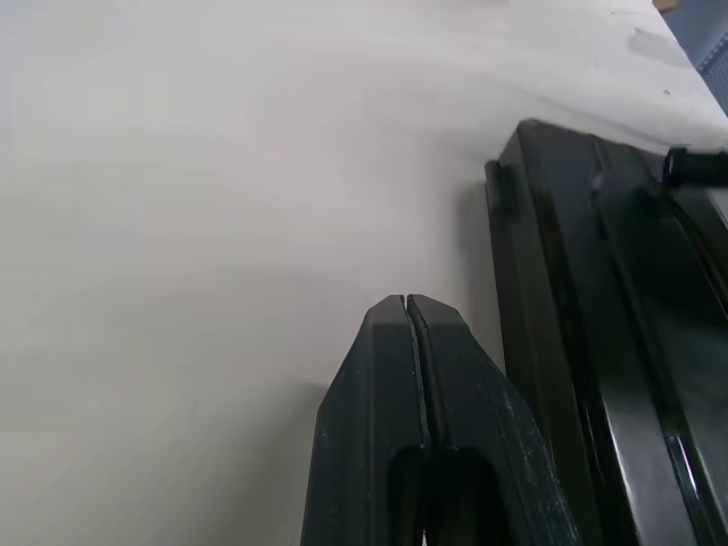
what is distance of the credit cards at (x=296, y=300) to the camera I can't tell, because I don't see any credit cards.
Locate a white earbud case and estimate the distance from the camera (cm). This image doesn't seem to have a white earbud case in it.
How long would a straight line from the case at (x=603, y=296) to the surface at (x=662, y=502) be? 5.0 cm
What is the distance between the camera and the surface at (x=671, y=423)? 9.8 cm
